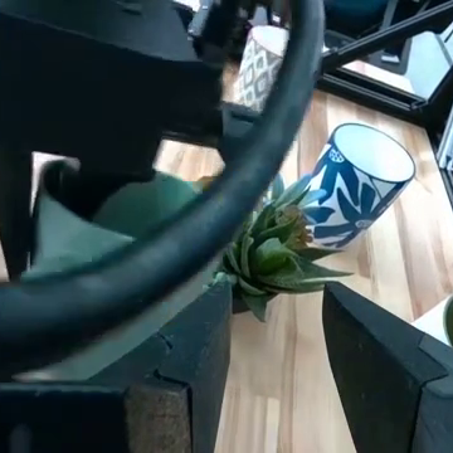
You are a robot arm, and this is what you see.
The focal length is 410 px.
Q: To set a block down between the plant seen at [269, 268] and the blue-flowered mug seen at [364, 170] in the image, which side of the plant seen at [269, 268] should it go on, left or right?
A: right
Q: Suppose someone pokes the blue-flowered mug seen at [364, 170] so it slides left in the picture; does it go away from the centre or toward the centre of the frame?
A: toward the centre
